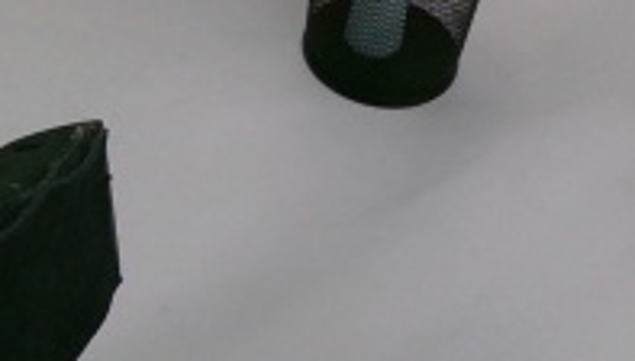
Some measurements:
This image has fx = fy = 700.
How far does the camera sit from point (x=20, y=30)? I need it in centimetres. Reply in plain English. 35 centimeters from the camera.
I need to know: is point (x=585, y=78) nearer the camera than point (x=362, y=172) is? no
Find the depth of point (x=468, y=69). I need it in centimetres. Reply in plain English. The camera is 37 centimeters from point (x=468, y=69).
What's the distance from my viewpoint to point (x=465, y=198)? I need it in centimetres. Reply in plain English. I'd say 31 centimeters.
